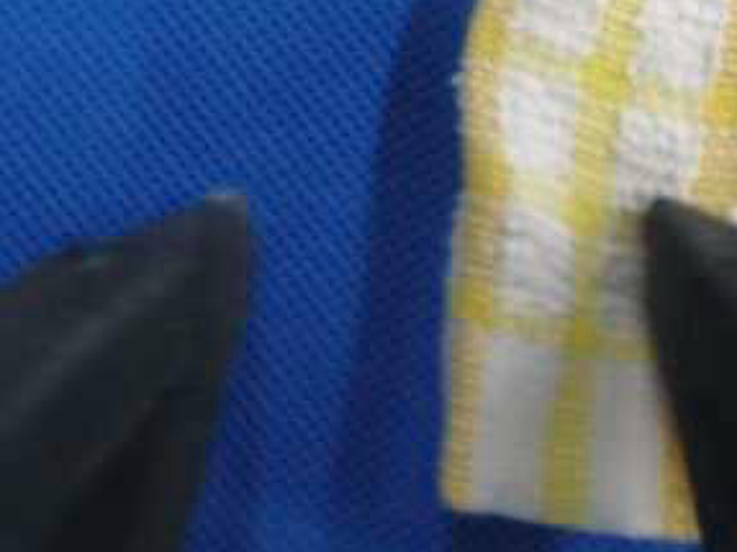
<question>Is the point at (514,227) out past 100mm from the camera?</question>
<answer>Yes</answer>
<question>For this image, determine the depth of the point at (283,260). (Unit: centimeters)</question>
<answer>I'd say 16.3cm.</answer>
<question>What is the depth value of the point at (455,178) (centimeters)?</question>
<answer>16.3cm from the camera.</answer>
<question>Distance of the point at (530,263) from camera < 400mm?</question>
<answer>Yes</answer>
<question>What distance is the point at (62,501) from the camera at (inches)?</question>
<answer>Roughly 4.4in from the viewpoint.</answer>
